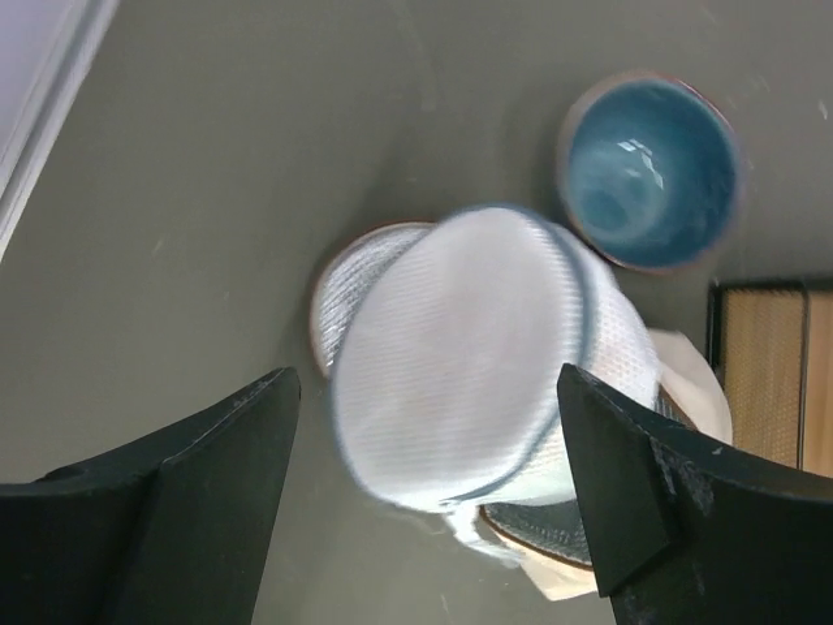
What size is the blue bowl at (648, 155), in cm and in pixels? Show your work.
Actual size ~ 13.8 cm
Edges: (648, 72), (648, 270)
Apparent size = 270 - 72 = 198 px
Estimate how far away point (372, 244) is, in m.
0.386
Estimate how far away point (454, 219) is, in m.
0.285
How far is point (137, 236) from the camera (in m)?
0.362
